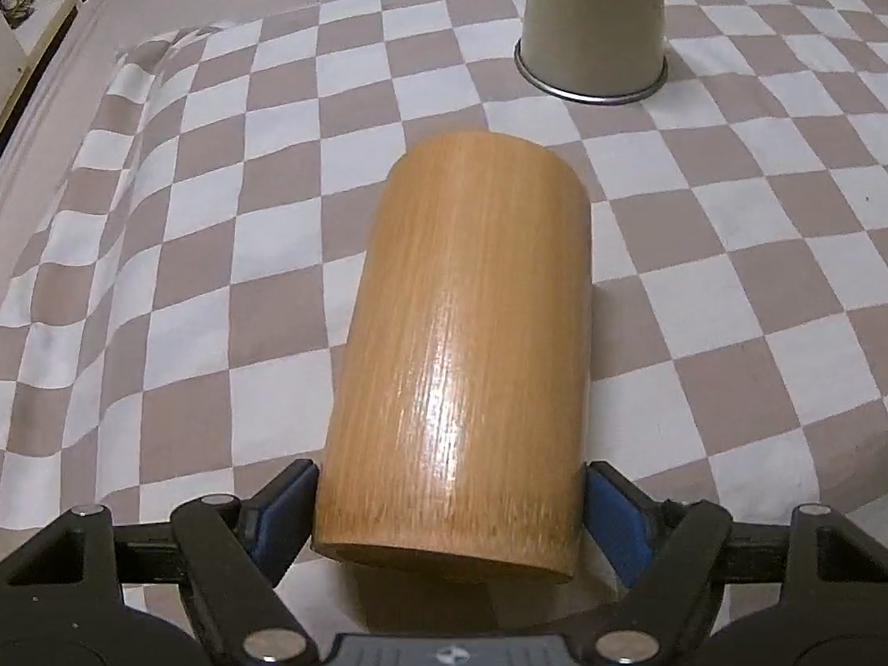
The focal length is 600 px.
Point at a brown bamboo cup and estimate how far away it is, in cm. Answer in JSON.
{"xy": [459, 414], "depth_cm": 12.4}
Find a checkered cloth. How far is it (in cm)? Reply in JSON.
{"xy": [818, 313], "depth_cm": 20.5}
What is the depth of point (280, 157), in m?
0.27
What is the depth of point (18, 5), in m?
0.49
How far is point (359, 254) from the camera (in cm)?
23.9
